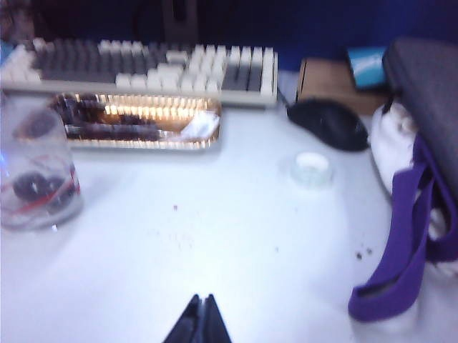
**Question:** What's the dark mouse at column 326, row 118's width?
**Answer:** 54 millimetres

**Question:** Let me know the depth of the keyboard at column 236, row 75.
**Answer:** 519 millimetres

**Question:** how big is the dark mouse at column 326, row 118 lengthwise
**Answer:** 111 millimetres

